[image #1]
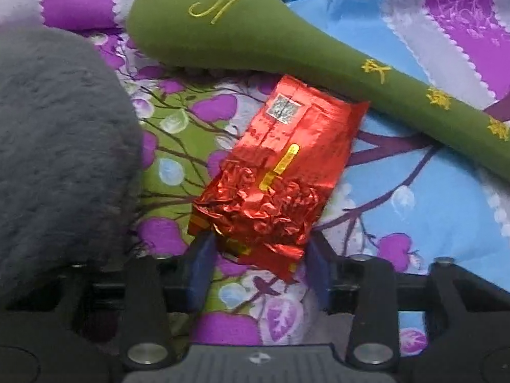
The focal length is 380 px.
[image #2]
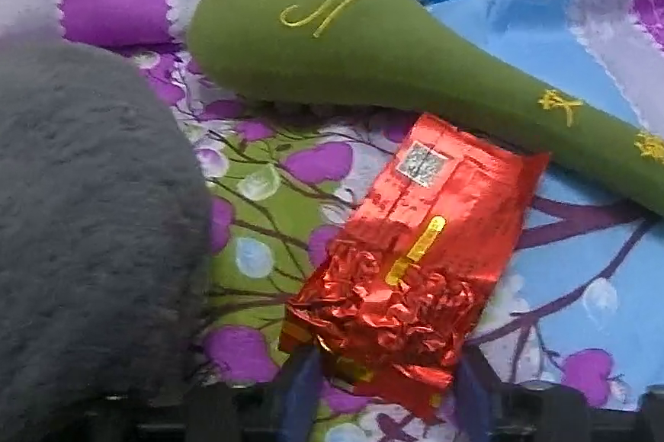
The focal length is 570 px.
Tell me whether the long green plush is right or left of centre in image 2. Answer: right
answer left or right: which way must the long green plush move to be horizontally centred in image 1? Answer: left
